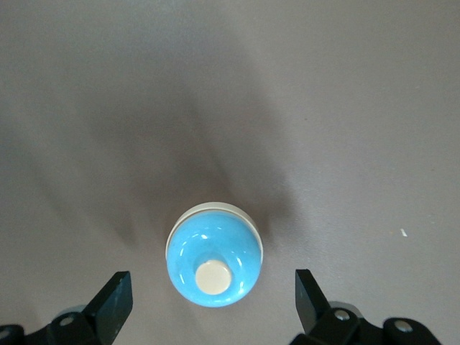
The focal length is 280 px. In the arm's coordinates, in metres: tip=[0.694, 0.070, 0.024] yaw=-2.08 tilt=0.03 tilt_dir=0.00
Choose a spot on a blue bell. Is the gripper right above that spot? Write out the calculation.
Blue bell: pixel (214, 254)
Where the gripper would land: (213, 274)
Offset right in the image ≈ 0.002 m
Offset up in the image ≈ 0.016 m
Image right, in the arm's axes = (cos(yaw), sin(yaw)) = (cos(-2.08), sin(-2.08)) = (-0.487, -0.873)
Image up, in the arm's axes = (-sin(yaw), cos(yaw)) = (0.873, -0.487)
Move = offset right · image right + offset up · image up = 0.002 · (-0.487, -0.873) + 0.016 · (0.873, -0.487) = (0.013, -0.010) m
Target = tip + move = (0.694, 0.070) + (0.013, -0.010) = (0.707, 0.060) m
Length of the move = √(0.013² + (-0.010)²) = 0.016 m
Lined up (within 0.02 m)? 0.016 < 0.02, so yes
